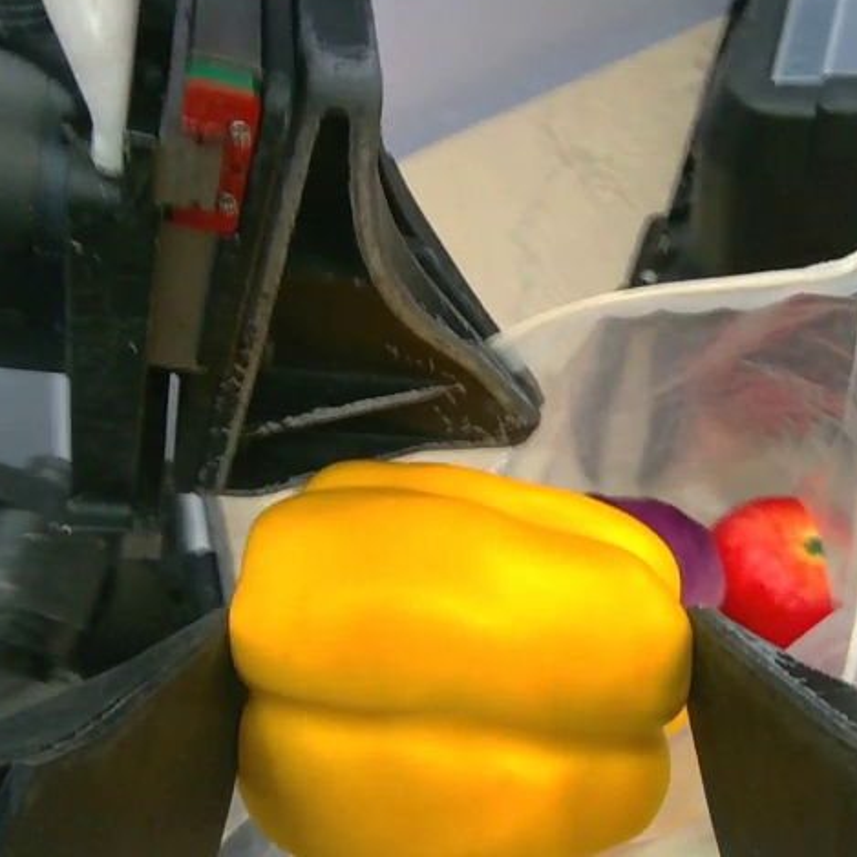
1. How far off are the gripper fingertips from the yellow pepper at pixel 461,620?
About 3.8 centimeters straight-line.
